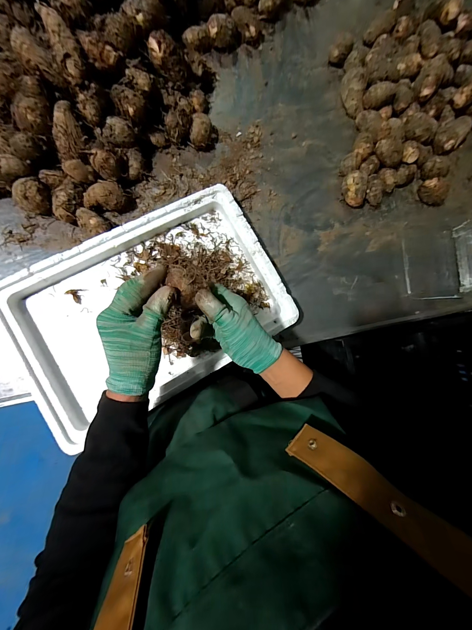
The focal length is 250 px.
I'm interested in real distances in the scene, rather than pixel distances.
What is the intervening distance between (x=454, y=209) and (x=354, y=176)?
0.277 metres

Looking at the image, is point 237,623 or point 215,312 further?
point 215,312

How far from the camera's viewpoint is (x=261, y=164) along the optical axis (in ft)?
1.741

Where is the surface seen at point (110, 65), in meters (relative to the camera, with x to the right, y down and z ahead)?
(-0.199, -0.395, 0.395)

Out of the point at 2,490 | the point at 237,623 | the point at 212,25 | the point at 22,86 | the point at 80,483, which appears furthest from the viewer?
the point at 2,490

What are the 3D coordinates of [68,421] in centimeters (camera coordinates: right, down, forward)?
(-27.2, 17.3, 40.5)

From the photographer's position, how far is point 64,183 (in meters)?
0.434

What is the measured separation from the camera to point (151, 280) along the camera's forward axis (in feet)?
0.890

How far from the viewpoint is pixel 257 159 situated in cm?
53.1

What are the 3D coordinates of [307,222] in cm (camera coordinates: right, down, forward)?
(15.4, -19.7, 53.5)

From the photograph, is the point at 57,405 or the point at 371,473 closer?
the point at 371,473

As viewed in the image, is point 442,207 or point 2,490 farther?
point 2,490

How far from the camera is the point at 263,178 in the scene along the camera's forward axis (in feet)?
1.733

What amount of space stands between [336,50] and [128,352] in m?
0.764

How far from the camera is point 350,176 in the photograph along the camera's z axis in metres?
0.513

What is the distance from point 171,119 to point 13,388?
0.566 meters

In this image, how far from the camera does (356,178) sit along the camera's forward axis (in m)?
0.507

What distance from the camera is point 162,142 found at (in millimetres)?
492

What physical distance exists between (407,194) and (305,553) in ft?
2.296

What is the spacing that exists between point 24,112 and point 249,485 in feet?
1.898

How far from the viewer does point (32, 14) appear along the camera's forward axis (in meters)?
0.367

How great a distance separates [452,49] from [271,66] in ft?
1.263

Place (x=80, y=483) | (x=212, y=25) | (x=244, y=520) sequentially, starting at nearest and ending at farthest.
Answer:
(x=244, y=520)
(x=80, y=483)
(x=212, y=25)
